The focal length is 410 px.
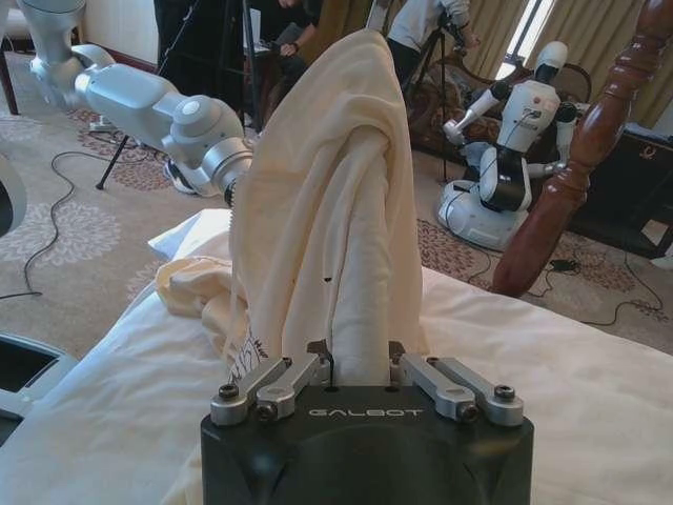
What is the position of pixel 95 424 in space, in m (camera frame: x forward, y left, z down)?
(0.445, 0.259, 0.185)

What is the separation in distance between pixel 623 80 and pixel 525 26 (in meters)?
4.34

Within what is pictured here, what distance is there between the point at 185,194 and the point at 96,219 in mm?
465

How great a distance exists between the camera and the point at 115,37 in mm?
3566

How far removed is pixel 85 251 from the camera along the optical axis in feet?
5.07

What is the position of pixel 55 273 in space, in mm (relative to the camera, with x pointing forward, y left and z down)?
(1421, 964, 63)

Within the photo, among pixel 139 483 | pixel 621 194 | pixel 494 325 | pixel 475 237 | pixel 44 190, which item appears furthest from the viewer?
pixel 621 194

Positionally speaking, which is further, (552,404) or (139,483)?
(552,404)

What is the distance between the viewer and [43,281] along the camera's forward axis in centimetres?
137.6

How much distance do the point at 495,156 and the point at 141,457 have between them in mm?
2507

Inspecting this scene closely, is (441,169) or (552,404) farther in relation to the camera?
(441,169)

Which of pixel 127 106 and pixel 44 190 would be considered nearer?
pixel 127 106

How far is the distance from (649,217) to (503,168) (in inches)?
65.22

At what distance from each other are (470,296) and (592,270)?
2.39 m

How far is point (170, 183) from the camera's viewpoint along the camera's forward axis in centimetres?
212.6

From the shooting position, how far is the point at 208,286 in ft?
2.02

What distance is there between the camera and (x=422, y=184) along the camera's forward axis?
317.4 centimetres

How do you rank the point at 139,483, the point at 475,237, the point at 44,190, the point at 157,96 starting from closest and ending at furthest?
1. the point at 139,483
2. the point at 157,96
3. the point at 44,190
4. the point at 475,237

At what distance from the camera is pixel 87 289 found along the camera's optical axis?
139.9 cm

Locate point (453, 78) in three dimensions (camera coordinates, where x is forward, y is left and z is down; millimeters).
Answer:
(3864, -1149, -1667)

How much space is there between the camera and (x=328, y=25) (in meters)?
4.56

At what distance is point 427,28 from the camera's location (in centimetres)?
275.2

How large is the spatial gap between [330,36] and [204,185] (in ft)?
15.50
